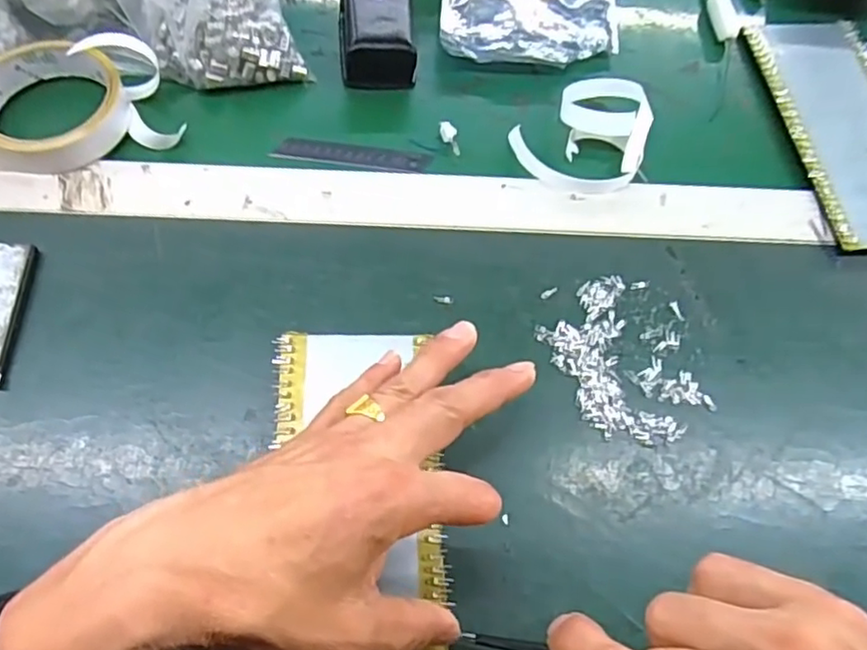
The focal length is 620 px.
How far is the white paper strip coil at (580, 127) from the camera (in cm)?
39.4
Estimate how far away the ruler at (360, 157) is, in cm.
40.5
